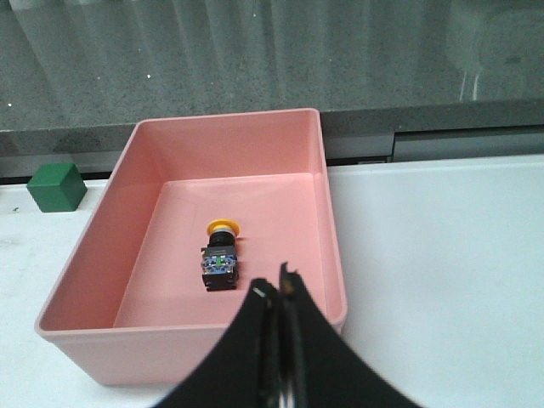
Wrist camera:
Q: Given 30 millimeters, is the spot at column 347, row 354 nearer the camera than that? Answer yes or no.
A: No.
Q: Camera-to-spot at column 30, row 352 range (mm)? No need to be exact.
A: Approximately 424 millimeters.
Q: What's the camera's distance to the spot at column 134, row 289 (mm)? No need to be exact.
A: Approximately 465 millimeters.
